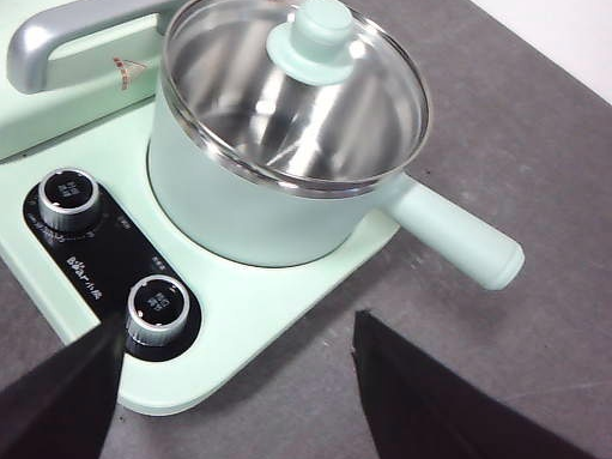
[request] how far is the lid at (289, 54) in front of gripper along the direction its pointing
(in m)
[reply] 0.186 meters
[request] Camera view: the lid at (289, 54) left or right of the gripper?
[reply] right
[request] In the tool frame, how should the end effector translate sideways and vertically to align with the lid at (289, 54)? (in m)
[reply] 0.026 meters to the right, 0.042 meters up
